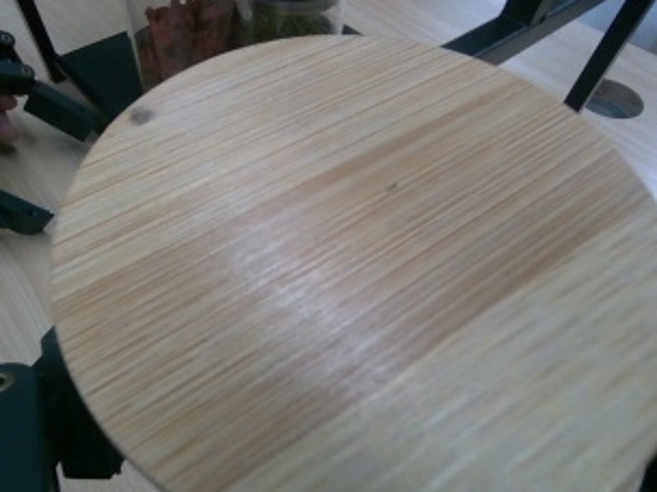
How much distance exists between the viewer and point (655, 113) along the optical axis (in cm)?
36.7

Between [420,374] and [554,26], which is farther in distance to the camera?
[554,26]

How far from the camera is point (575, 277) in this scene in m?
0.068

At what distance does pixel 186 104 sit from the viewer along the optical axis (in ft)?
0.264

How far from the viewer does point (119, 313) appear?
0.196 ft

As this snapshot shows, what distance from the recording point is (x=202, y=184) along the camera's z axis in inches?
2.82

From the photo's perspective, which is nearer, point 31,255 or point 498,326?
point 498,326

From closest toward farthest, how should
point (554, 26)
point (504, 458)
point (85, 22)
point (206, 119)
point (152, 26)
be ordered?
point (504, 458)
point (206, 119)
point (554, 26)
point (152, 26)
point (85, 22)

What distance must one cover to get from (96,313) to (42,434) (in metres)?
0.017

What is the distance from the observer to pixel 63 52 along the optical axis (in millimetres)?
362

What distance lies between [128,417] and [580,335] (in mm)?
57

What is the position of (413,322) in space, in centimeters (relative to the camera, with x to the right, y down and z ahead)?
(1.1, 1.0, 6.2)

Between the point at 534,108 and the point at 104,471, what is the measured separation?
9.7 cm

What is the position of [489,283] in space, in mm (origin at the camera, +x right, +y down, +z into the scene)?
(22, 5, 66)

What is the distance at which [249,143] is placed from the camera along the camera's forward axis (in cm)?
7.7

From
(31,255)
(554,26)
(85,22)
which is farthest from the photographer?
(85,22)

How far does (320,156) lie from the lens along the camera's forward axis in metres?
0.076

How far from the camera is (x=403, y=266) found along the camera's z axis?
6.7 centimetres

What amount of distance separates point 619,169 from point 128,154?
0.259 feet

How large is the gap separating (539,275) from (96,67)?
0.354 metres

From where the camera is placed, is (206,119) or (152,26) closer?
(206,119)

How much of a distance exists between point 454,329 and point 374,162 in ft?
0.096

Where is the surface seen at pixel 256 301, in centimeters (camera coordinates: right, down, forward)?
(-1.0, 0.7, 6.2)
